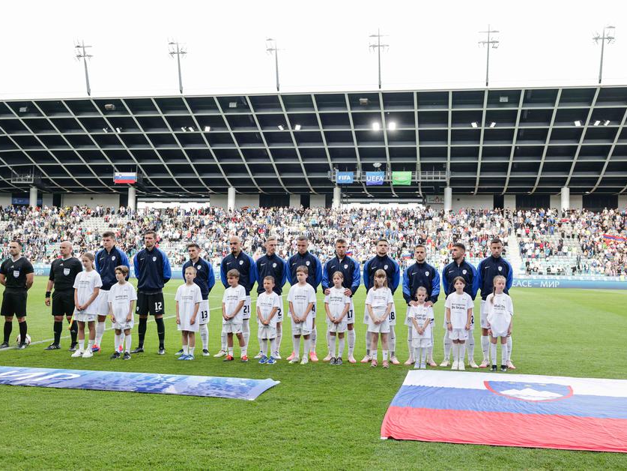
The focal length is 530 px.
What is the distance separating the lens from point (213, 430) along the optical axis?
4937 mm

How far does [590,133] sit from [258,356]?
41.3 metres

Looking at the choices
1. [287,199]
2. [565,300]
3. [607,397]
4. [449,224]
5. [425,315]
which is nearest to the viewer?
[607,397]

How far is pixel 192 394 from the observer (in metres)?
6.16

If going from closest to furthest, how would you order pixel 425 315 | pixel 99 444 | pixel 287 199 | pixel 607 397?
pixel 99 444 < pixel 607 397 < pixel 425 315 < pixel 287 199

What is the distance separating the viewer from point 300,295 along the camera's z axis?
8.38 meters

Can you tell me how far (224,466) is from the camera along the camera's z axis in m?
4.10

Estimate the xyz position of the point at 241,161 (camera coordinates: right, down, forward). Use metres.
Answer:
(-6.50, -6.68, 48.29)

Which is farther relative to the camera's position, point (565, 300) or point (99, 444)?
point (565, 300)

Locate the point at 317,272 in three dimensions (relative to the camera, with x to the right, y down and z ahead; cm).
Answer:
(6, 63, 909)

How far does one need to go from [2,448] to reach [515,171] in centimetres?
4752

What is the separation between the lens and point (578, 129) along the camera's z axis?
41.2m

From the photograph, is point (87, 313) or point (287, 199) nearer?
point (87, 313)

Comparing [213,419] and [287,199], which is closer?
[213,419]

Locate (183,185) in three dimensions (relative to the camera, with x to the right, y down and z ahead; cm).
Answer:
(-1292, -494, 5305)

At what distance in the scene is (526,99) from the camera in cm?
3997

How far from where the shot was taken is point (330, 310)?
8.41 m

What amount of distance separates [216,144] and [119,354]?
40300 millimetres

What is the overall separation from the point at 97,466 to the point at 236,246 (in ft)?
16.3

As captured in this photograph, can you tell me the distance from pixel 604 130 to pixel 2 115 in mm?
49243

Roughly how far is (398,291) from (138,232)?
87.1ft

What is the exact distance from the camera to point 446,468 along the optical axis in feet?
13.3

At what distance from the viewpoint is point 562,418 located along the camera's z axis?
17.2 ft
